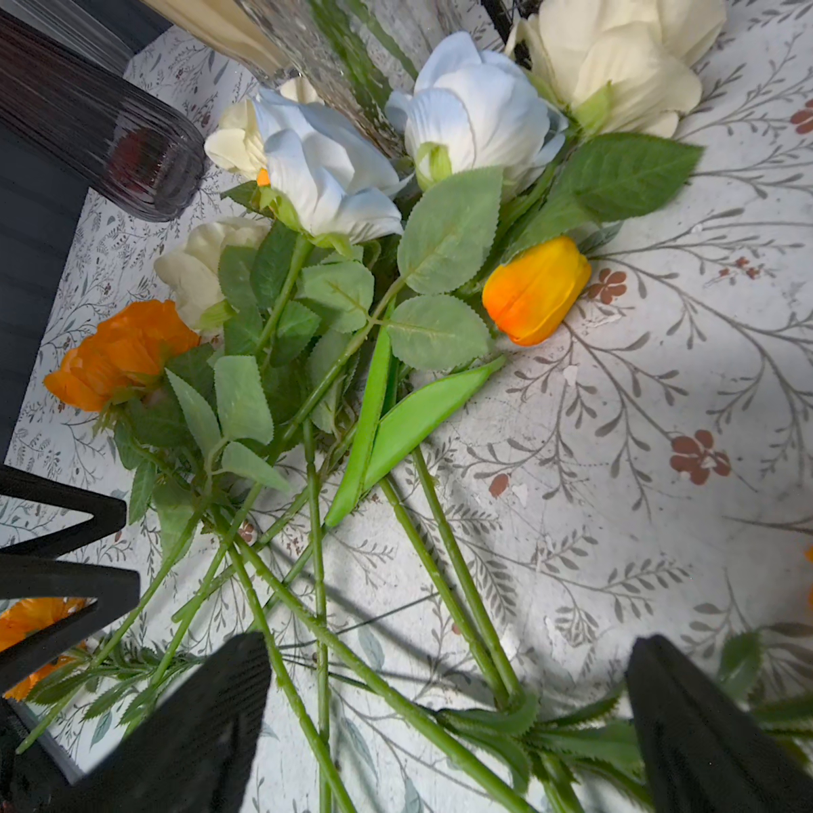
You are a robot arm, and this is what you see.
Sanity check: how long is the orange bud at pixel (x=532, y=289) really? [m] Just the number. 0.043
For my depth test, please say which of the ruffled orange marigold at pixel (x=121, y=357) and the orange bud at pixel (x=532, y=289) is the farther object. ruffled orange marigold
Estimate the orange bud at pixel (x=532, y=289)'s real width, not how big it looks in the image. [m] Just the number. 0.030
